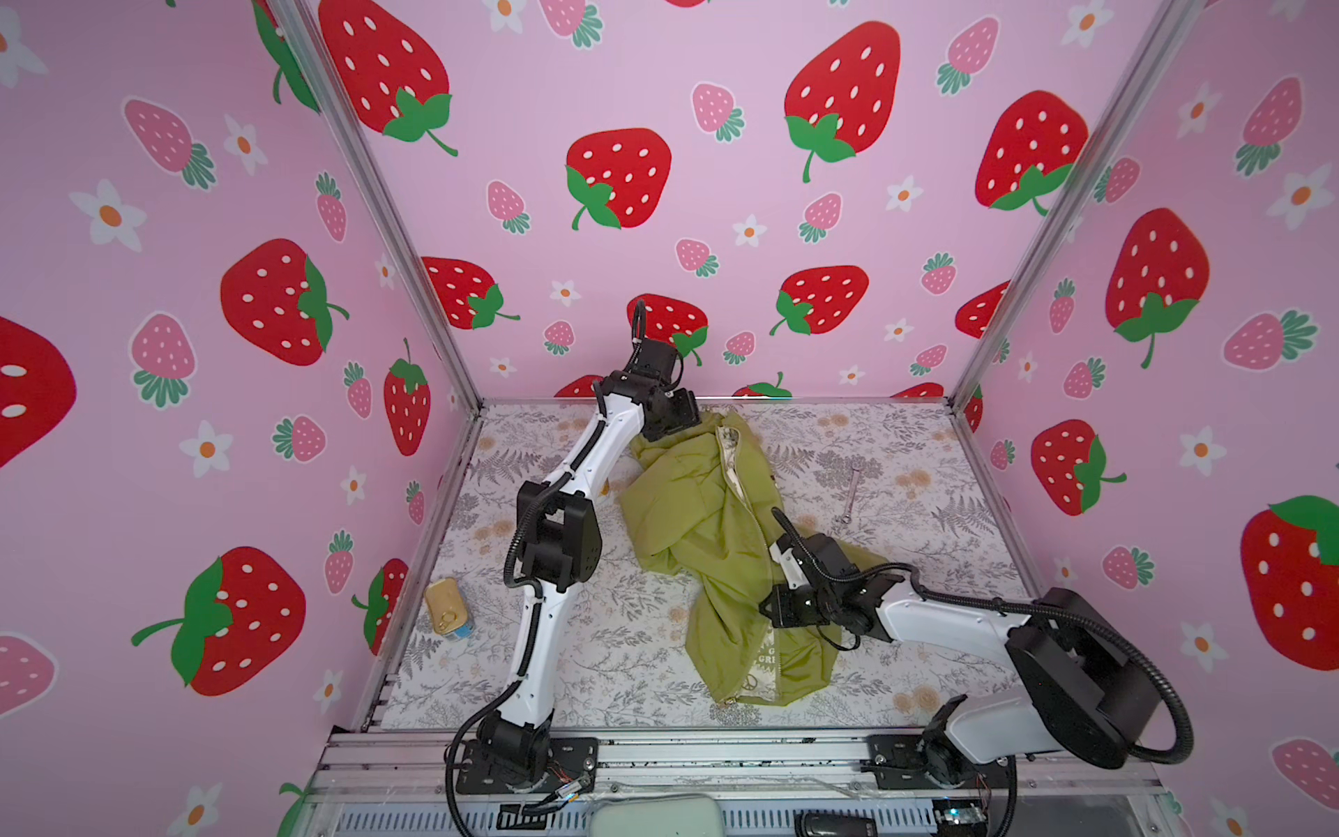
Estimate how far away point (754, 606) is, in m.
0.89
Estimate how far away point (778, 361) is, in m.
1.19
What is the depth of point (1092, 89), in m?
0.79
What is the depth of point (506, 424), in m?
1.20
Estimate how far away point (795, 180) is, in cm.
88.5
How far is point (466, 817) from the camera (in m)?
0.72
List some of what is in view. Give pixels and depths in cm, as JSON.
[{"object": "black device on rail", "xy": [833, 824], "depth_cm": 72.7}, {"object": "white device on rail", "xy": [686, 814], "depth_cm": 68.5}, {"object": "aluminium base rail", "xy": [899, 764], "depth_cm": 75.1}]
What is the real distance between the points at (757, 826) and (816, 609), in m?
0.31
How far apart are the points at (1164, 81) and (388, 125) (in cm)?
117.5
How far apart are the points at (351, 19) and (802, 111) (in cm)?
66.2
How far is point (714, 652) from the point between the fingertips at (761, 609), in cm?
11.3
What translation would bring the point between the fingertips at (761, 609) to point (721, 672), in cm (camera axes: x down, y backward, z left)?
8.1, 6.9, 7.4
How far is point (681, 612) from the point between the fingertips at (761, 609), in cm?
14.3
